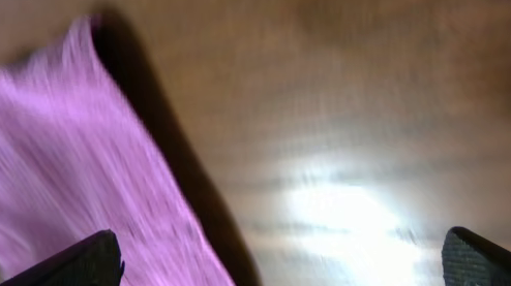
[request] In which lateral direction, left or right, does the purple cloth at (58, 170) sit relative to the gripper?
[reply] left
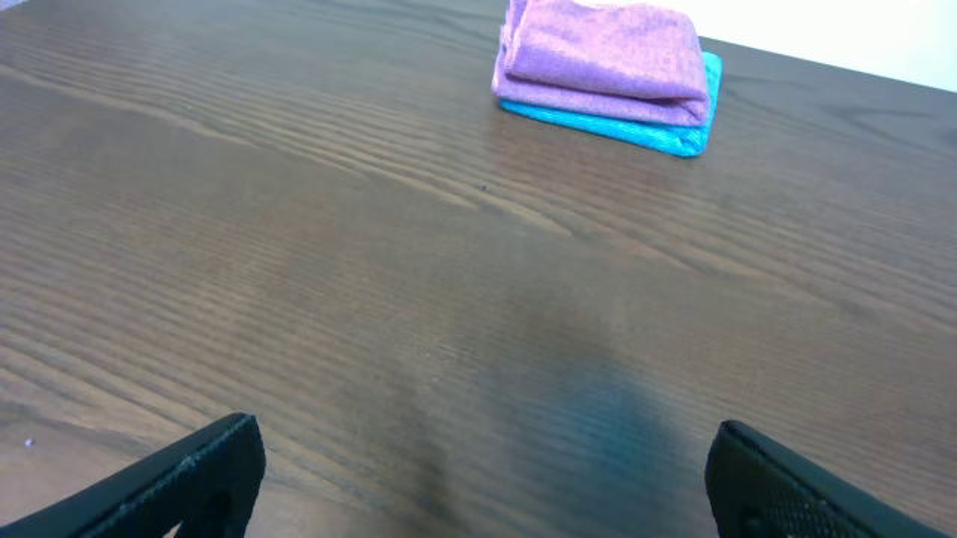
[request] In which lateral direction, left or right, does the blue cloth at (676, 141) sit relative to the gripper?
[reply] right
